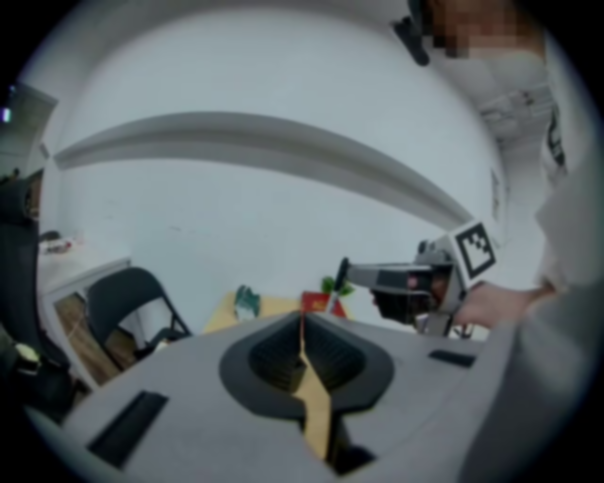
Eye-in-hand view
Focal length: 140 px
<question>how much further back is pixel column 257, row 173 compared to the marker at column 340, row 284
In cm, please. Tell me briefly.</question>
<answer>39.8 cm more distance.</answer>
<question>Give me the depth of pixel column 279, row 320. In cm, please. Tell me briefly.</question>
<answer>I'd estimate 8.9 cm.</answer>
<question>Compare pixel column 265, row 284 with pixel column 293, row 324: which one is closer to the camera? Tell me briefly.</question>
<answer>Pixel column 293, row 324 is closest.</answer>
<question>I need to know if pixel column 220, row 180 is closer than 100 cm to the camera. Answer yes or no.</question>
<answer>yes</answer>
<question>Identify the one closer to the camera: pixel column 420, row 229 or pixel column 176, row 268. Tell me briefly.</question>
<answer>Pretty sure it's pixel column 176, row 268.</answer>
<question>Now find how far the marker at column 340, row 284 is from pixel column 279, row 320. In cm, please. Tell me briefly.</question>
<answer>Approximately 12.2 cm.</answer>
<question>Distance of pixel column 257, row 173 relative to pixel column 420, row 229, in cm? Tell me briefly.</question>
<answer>The distance is about 102.4 cm.</answer>
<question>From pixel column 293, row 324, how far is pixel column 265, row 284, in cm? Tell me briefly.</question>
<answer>roughly 62.9 cm</answer>
